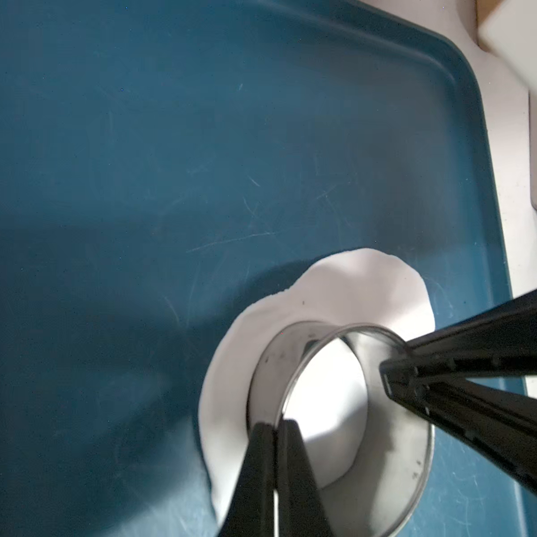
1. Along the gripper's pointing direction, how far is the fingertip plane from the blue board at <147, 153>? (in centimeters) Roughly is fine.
About 5 centimeters
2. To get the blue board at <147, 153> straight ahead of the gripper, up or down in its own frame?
Up
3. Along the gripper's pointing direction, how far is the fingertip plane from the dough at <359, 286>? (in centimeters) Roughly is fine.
About 6 centimeters
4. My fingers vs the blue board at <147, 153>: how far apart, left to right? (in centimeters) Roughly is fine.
5 centimeters left
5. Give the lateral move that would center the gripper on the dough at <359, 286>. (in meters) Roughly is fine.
0.04 meters right
